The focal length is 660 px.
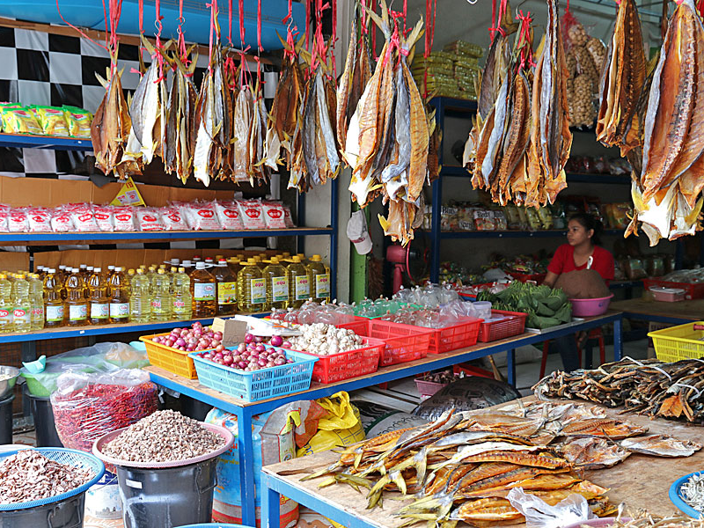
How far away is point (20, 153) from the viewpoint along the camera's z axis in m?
4.63

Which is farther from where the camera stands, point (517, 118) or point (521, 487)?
point (517, 118)

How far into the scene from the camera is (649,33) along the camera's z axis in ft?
28.9

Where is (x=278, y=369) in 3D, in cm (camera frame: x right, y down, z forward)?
(-32, 46, 288)

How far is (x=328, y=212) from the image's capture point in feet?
17.8

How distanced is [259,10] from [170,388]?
6.72ft

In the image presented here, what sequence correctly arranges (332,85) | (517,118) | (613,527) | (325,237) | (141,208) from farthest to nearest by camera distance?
(325,237), (141,208), (332,85), (517,118), (613,527)

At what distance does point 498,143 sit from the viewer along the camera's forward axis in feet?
8.65

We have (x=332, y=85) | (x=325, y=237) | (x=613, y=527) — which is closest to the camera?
(x=613, y=527)

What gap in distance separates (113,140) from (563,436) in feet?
8.92

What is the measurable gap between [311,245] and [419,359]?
2258 mm

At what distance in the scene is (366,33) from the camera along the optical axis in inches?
109

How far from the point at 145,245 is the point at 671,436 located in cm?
396

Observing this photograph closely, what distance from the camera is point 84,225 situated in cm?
431

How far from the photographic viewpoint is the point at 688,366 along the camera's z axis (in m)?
2.77

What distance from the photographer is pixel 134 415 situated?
3302 mm

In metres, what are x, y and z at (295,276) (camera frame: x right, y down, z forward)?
(-0.43, 0.10, 5.06)

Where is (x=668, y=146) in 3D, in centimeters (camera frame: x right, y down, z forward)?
(85, -32, 180)

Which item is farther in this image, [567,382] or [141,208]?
[141,208]

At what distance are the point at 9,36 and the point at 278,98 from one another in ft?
7.20

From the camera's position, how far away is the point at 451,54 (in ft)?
19.2

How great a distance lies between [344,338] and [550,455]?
146 cm

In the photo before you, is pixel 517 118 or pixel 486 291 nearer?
pixel 517 118
